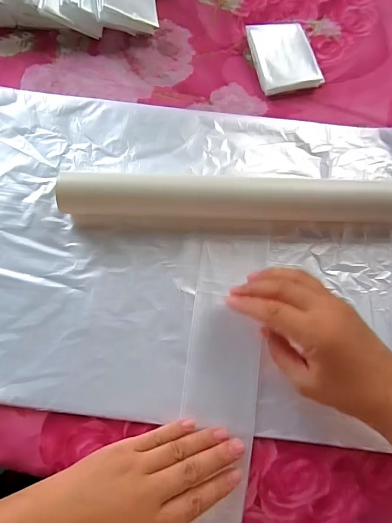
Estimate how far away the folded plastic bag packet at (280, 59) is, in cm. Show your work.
Edge pixels: (273, 23), (294, 91)
Physical size: about 7.9 cm
Size in pixels = sqrt((294 - 273)^2 + (91 - 23)^2) = 71 px
Focal length: about 350 px
Depth = focal length * physical size / size in pixels = 350 * 7.9 / 71 = 38.9 cm
